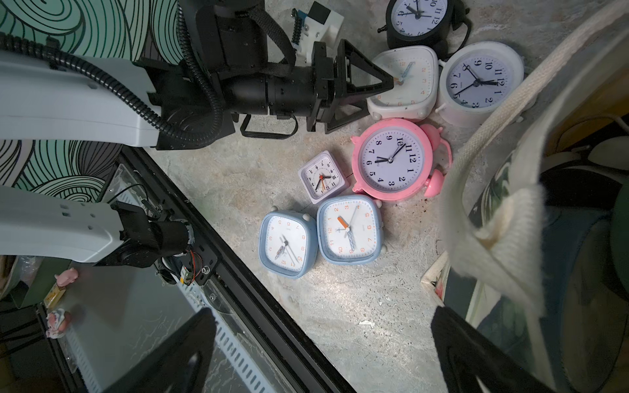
### Find the left/right offset of the white clock at (409, 63) relative to the tips of the gripper. [cm]
Right 12 cm

### wrist view, how much up or down to line the jaws with the white clock at (409, 63)? [cm]
Up 10 cm

### Would the white clock at (409, 63) remain out ahead of the end effector after it moves 21 cm forward?
Yep

